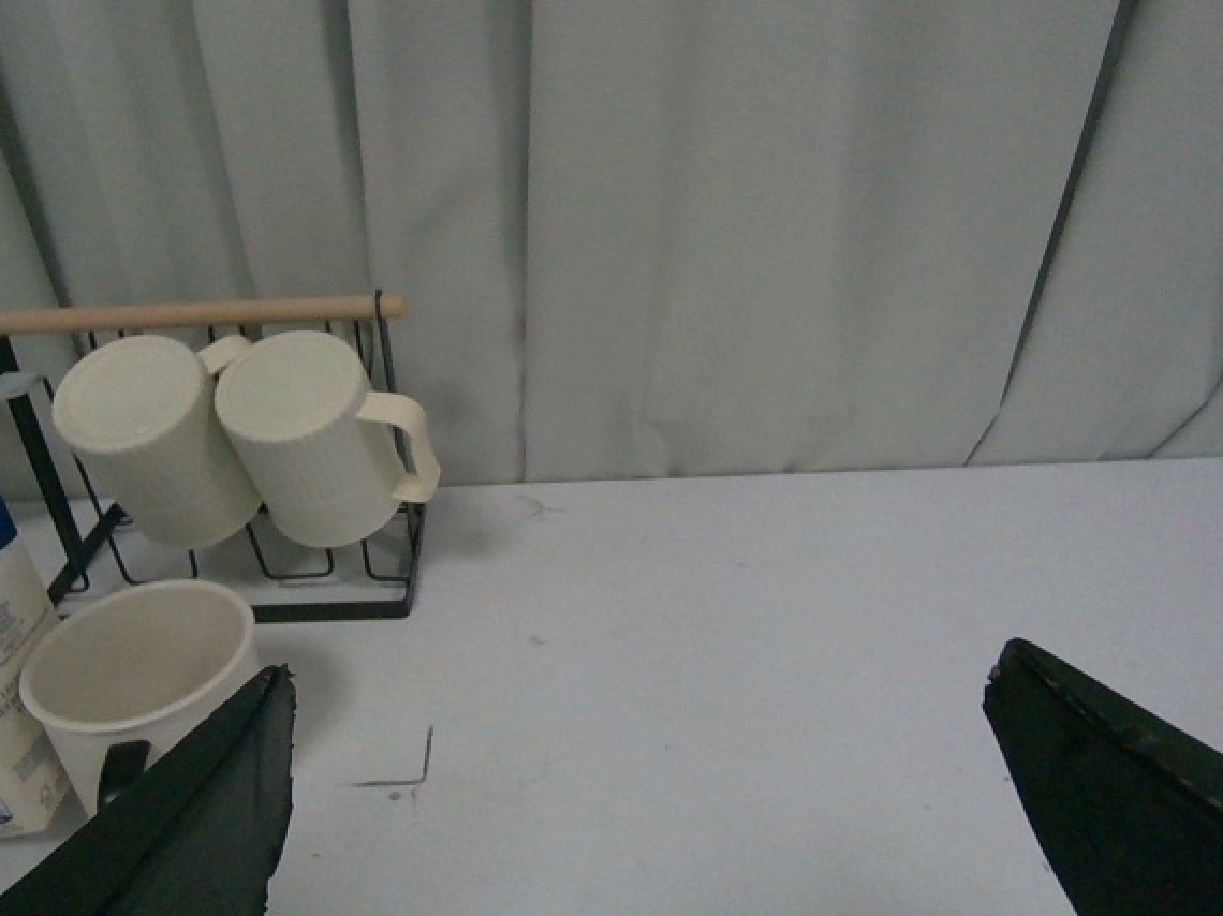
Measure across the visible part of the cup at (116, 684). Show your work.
True span ≈ 9.4 cm
Edge pixels: (49, 739), (233, 592)
Span in the image = √((233 − 49)² + (739 − 592)²) = 236 px
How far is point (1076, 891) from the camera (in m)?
0.087
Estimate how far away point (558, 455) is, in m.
0.619
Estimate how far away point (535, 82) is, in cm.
45.1
